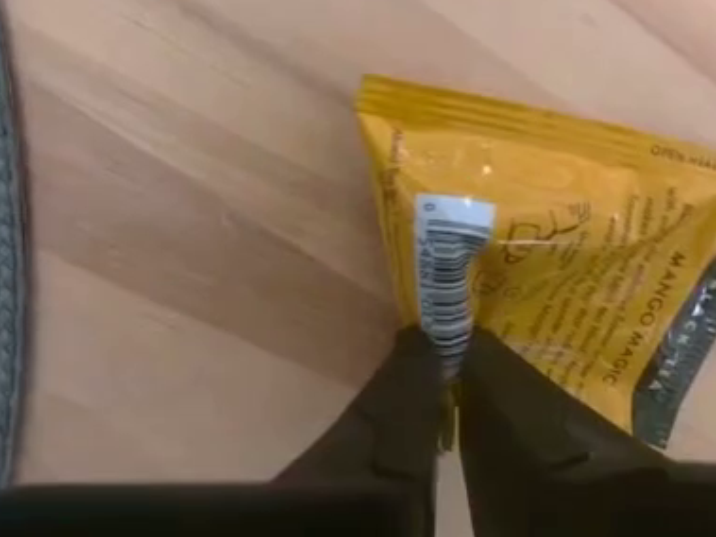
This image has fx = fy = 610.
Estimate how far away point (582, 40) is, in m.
0.10
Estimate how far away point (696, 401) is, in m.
0.11
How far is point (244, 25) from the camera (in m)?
0.10
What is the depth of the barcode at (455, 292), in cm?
9.4
